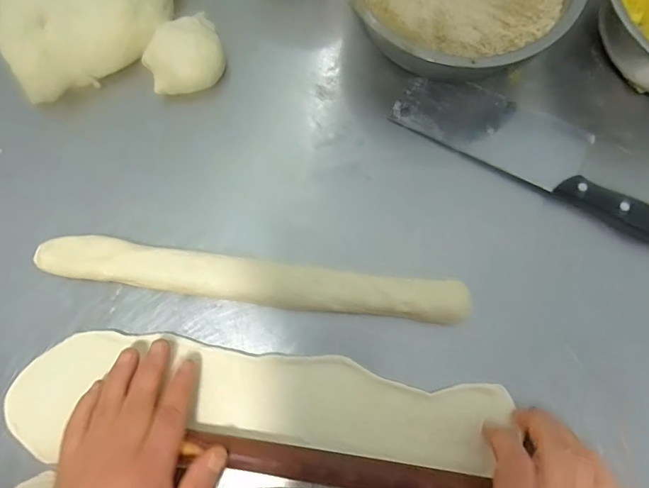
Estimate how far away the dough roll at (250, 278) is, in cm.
37.2
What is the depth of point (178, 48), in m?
0.39
